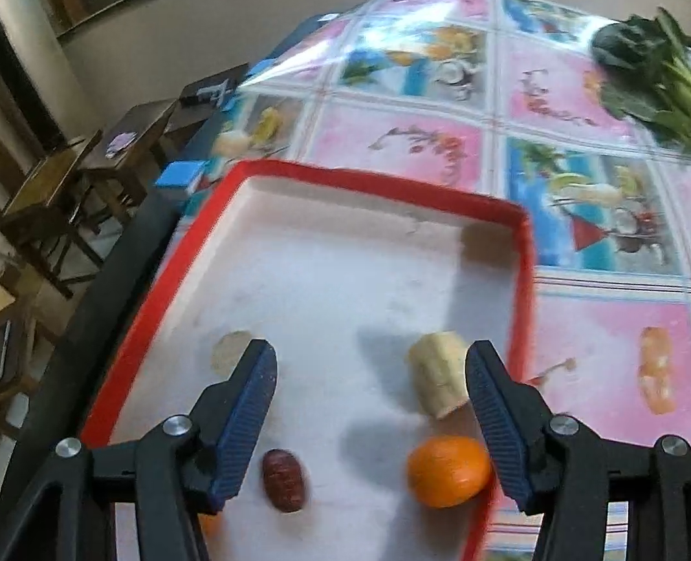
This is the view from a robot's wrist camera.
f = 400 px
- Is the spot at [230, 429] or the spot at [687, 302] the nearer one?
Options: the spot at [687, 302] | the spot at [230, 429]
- the spot at [230, 429]
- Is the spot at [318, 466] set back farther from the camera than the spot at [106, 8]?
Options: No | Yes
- No
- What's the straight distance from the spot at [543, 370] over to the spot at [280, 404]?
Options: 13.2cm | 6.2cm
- 13.2cm
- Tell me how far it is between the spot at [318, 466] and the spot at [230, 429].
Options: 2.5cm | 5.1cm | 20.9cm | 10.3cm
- 10.3cm
